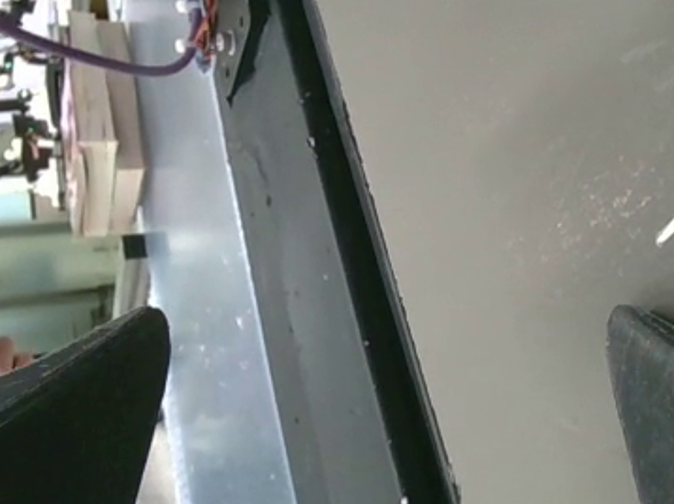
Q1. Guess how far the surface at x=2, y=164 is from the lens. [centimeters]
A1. 348.4 centimeters.

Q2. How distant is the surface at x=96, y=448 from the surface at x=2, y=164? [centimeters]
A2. 370.1 centimeters.

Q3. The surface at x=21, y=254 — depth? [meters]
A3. 4.644 meters.

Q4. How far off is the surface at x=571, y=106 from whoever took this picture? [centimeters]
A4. 15.8 centimeters.

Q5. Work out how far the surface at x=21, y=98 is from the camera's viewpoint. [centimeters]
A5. 292.5 centimeters.

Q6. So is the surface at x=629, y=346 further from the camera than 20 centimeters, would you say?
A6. No.

